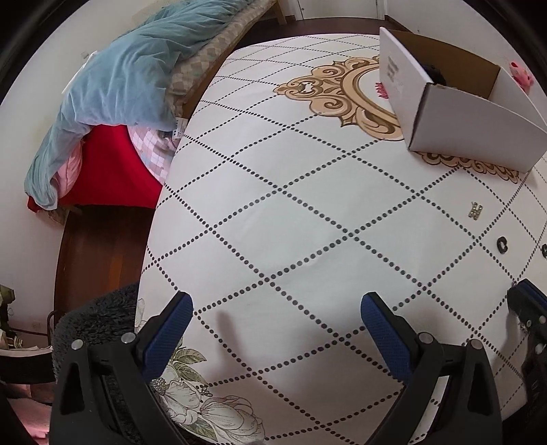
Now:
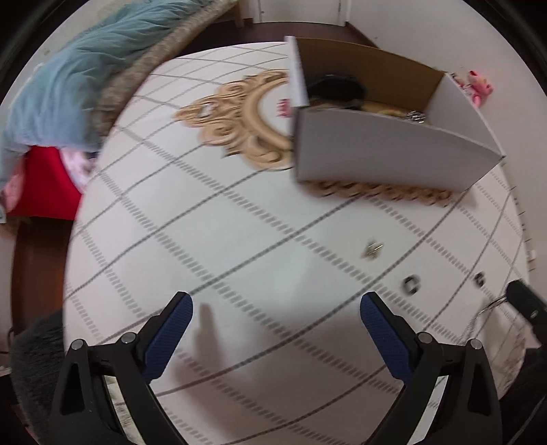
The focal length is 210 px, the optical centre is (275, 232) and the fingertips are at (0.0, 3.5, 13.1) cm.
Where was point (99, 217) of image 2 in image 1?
[199, 180]
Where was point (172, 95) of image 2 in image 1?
[262, 75]
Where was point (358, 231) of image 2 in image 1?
[464, 194]
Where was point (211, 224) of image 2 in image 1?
[343, 181]
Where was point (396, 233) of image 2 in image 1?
[489, 200]
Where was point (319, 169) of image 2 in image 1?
[432, 141]
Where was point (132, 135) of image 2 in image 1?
[226, 107]
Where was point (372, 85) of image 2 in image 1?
[448, 76]
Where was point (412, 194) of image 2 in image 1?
[493, 171]
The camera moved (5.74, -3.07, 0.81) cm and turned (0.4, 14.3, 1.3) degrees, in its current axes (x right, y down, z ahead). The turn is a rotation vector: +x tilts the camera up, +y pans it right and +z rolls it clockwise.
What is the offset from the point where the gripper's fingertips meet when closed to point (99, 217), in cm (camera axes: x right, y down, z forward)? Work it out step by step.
In image 1: (199, 180)
Lens distortion: noticeable, but triangulation still works here
Without the rotation = (199, 180) rotated by (-0.4, -14.3, -1.3) degrees = (131, 177)
Parallax in y = 177 - 217 = -40 px
Pixels from centre = 177 - 232 = -55 px
Depth = (focal length · move down - pixels from centre · move ahead) / parallax = (210 · (-3.07) - (-55) · 0.81) / (-40) = (-644.7 - (-44.55)) / (-40) = -600.15 / (-40) = 15.0 cm
Right of the camera ≈ -17.0 cm
Down from the camera ≈ -1.5 cm
From the fingertips = (right, down, depth) - fingertips = (-17.0, -1.5, 15.0) - (0.0, 3.5, 13.1) = (-17.0, -5.0, 1.9) cm
If I closed now, would that point be between the fingertips? no
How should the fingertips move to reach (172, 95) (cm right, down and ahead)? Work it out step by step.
In image 1: (262, 75)
Lens distortion: too large to triangulate
Depth by eye ≈ 20.7 cm
Right of the camera ≈ -13.5 cm
Down from the camera ≈ -17.9 cm
From the fingertips = (right, down, depth) - fingertips = (-13.5, -17.9, 20.7) - (0.0, 3.5, 13.1) = (-13.5, -21.4, 7.6) cm
If I closed now, would that point be between the fingertips? no
